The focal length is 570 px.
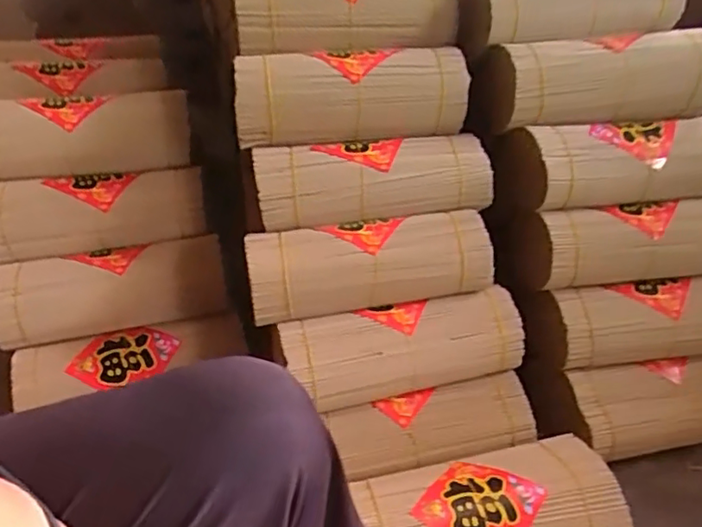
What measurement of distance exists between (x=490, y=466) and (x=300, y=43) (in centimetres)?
63.3

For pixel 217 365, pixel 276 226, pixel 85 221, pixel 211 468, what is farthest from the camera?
pixel 85 221

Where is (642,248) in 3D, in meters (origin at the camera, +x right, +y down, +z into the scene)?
(0.423, -0.022, 0.817)

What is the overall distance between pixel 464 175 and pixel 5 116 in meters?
0.687

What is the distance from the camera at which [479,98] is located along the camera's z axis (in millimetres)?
820

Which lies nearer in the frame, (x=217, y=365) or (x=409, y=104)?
(x=217, y=365)

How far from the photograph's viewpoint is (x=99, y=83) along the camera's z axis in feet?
3.140

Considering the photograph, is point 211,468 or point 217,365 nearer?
point 211,468

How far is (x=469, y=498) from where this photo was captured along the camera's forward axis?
2.093 ft

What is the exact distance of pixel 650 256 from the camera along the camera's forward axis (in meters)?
0.825

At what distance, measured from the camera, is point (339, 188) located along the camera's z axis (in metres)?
0.782

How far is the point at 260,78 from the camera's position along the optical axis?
0.798 meters

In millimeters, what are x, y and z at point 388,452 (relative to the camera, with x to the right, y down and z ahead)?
(49, 242, 731)

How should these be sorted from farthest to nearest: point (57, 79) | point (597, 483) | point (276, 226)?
point (57, 79), point (276, 226), point (597, 483)

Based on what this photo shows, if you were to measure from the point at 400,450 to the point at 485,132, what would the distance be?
1.488 feet

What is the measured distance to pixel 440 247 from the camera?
2.499ft

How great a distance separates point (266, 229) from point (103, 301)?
0.935ft

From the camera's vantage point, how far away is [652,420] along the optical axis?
78.8 cm

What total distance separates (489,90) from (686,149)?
12.18 inches

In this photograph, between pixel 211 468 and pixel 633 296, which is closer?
pixel 211 468

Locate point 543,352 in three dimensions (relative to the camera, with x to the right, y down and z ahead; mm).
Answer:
(270, 124, 795)

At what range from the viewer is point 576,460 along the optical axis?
69.4cm
